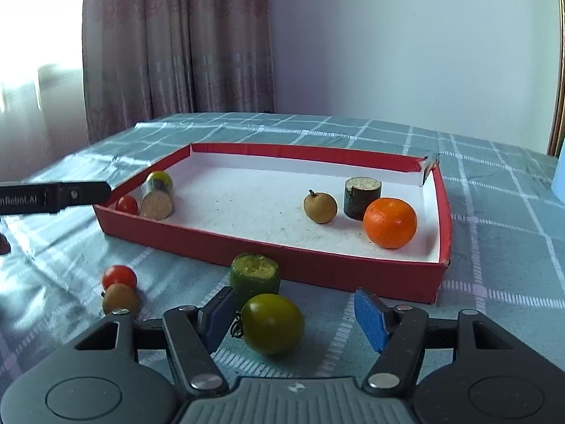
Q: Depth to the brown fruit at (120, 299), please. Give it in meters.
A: 0.168
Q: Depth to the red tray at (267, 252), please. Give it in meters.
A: 0.195
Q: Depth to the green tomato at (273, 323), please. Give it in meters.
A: 0.130
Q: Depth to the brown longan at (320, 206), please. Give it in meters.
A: 0.260
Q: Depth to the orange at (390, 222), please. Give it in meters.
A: 0.222
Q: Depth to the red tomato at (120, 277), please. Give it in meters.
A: 0.187
